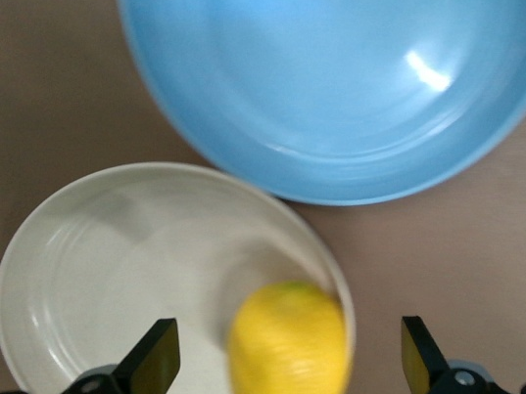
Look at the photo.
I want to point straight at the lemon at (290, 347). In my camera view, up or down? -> Down, in the image.
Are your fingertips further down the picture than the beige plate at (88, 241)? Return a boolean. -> True.
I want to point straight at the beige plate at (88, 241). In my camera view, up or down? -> Up, in the image.
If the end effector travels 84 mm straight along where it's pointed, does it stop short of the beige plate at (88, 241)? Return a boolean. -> false
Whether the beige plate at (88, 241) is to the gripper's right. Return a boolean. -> false
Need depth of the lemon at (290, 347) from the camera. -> I'd estimate 169 mm.
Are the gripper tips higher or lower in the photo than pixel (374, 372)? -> The gripper tips are higher in the photo.
